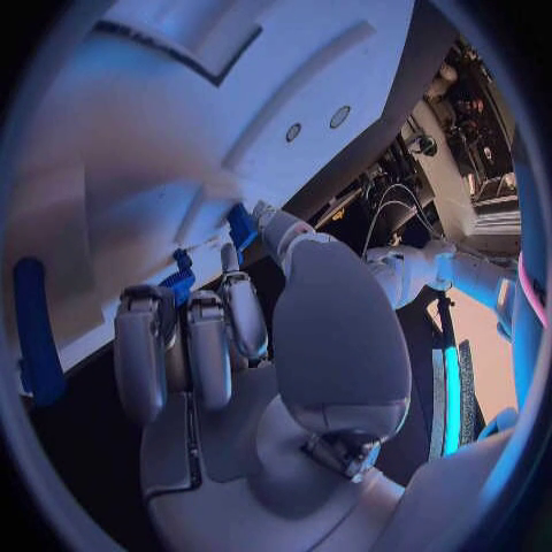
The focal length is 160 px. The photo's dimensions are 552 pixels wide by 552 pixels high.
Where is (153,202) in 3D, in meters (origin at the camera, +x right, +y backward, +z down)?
(-0.065, -0.067, -0.032)

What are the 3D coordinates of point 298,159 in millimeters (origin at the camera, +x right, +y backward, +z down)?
(25, -129, -88)

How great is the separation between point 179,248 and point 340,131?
18.4 centimetres

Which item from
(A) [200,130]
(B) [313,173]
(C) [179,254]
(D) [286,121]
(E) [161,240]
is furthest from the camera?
(B) [313,173]

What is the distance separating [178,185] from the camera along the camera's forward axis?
0.072m

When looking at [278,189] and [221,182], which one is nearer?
[221,182]

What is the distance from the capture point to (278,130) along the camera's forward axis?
80 mm

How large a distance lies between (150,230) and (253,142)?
78mm

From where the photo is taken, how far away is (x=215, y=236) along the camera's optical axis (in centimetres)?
14.6

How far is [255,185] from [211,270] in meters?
0.176

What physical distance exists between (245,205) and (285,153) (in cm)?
5.4

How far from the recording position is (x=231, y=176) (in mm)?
96

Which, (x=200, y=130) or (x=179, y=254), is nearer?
(x=200, y=130)

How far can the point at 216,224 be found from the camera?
0.428 feet

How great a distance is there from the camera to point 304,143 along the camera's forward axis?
0.360 feet

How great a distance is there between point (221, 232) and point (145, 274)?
0.080m

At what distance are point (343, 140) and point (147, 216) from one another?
201 millimetres

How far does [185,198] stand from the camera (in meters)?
0.084

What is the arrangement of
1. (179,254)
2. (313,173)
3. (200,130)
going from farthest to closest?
(313,173)
(179,254)
(200,130)

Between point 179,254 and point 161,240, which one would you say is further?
point 179,254

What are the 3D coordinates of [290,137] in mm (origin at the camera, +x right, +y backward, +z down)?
(13, -92, -78)

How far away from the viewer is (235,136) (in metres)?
0.070

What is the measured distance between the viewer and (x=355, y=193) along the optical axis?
48.36 inches
